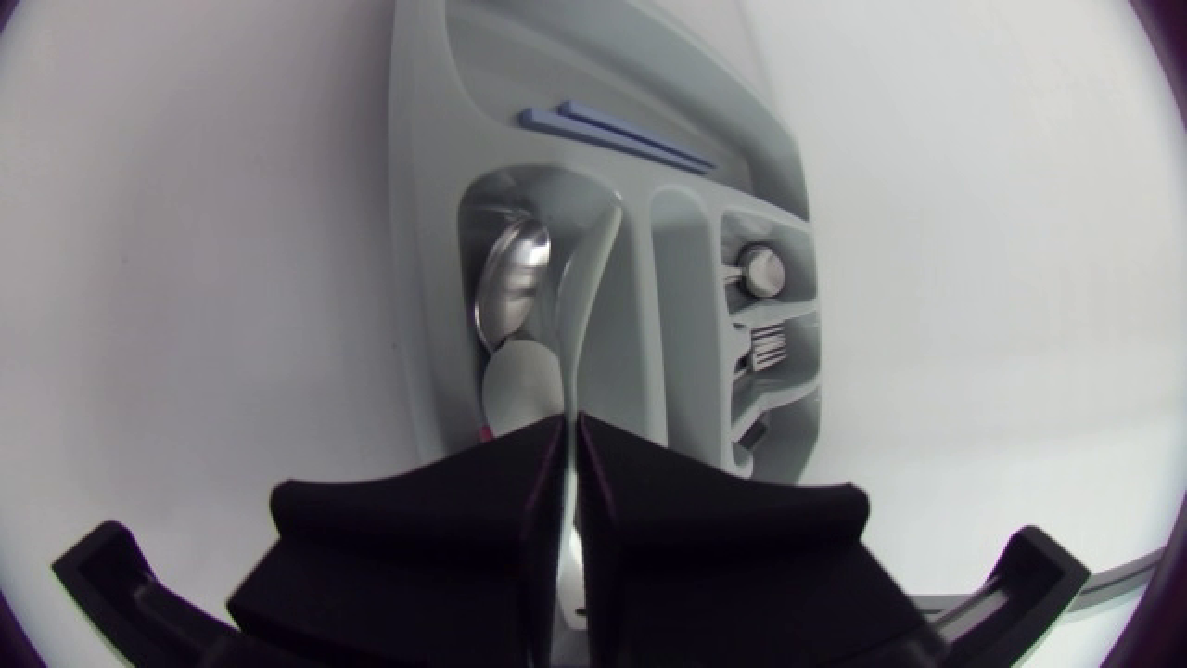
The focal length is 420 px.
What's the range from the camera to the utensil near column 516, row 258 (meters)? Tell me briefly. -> The utensil near column 516, row 258 is at a depth of 0.110 meters.
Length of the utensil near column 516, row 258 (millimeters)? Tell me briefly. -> At full length, the utensil near column 516, row 258 measures close to 37 millimeters.
